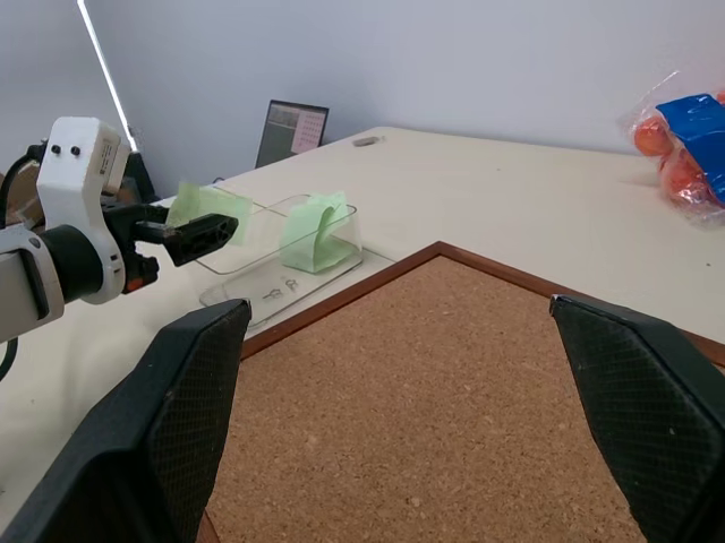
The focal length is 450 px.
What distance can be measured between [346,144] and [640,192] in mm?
540

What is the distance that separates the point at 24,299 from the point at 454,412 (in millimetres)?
253

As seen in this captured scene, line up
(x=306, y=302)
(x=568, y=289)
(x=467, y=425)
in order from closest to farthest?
(x=467, y=425) < (x=568, y=289) < (x=306, y=302)

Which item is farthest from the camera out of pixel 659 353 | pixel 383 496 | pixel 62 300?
pixel 62 300

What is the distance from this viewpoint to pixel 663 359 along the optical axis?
0.067 meters

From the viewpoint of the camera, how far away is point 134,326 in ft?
1.310

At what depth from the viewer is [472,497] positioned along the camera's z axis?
0.199 metres

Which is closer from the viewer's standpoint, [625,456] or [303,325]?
[625,456]

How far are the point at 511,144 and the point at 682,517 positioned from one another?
705 mm

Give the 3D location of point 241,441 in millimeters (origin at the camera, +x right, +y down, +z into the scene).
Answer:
(-64, 95, 248)

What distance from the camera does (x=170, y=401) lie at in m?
0.062

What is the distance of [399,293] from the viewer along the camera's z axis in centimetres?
35.7

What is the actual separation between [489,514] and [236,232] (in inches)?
11.87

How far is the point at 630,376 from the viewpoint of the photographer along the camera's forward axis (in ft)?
0.239

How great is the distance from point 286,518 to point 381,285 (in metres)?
0.203

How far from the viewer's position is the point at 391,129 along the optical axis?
0.910 m

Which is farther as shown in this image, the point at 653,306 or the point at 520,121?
the point at 520,121

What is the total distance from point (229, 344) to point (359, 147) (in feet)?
2.566

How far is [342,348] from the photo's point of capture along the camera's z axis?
12.07 inches

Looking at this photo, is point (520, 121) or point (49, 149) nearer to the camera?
point (49, 149)

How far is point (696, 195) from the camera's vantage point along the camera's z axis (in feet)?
1.331

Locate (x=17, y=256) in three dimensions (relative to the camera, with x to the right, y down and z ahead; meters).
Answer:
(-0.191, -0.009, 0.248)

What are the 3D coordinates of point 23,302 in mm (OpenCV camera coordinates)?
(-192, 17, 253)
